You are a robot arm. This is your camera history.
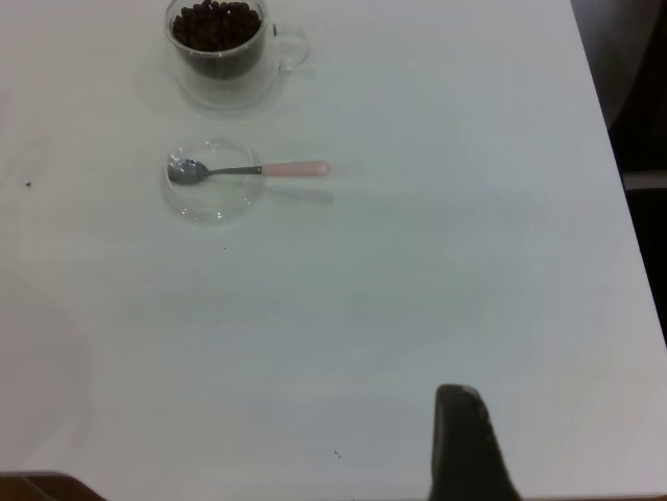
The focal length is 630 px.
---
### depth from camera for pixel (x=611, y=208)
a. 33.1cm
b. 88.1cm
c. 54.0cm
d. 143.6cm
c

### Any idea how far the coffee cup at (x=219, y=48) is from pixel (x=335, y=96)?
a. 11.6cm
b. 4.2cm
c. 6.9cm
a

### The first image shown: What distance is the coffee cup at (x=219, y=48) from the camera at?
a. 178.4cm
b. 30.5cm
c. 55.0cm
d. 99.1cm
c

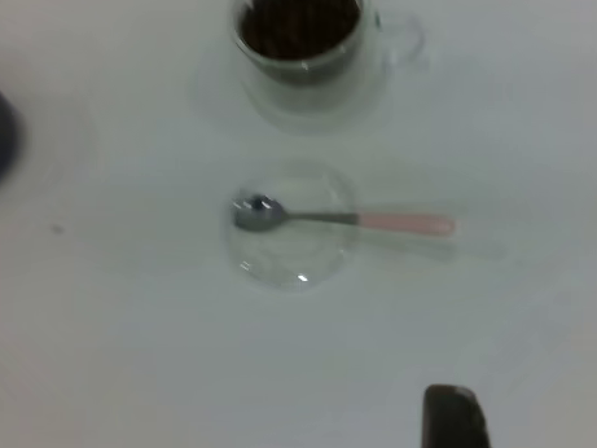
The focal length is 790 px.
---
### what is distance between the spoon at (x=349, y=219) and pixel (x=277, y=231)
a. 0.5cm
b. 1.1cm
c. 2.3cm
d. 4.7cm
d

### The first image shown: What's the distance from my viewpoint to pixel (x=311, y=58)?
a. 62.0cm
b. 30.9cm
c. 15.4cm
a

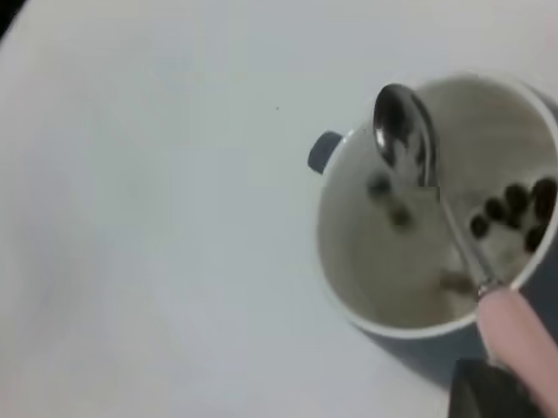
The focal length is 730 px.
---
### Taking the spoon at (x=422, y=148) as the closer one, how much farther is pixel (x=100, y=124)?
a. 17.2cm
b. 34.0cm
b

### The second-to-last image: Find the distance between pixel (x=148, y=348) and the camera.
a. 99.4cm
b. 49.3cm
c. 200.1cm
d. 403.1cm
b

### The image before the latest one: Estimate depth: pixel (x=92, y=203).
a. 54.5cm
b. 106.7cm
a

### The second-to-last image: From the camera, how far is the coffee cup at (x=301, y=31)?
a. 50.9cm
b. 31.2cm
a

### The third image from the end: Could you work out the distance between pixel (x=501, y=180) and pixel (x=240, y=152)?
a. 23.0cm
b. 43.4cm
a

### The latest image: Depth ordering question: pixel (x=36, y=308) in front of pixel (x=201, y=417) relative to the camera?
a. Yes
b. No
b

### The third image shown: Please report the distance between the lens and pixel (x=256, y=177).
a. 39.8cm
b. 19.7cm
a

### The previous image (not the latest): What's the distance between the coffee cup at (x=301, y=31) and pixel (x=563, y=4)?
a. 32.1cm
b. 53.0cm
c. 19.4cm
c

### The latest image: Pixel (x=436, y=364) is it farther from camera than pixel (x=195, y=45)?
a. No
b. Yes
a

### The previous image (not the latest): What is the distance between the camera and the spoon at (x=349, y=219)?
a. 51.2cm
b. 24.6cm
a

